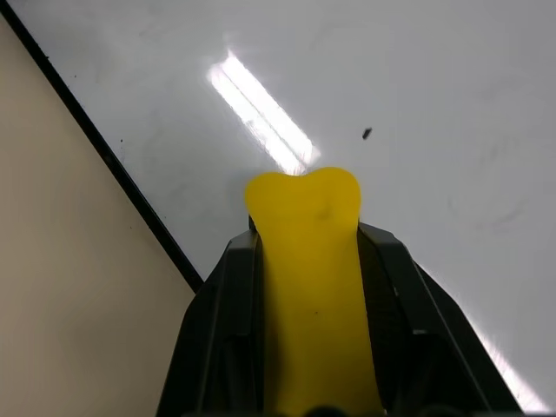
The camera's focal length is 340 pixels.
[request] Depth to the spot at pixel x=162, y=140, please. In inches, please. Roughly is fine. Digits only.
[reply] 5
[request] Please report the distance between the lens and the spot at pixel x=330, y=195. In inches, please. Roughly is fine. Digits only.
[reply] 4
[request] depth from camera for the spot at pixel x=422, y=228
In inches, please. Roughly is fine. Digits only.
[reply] 4
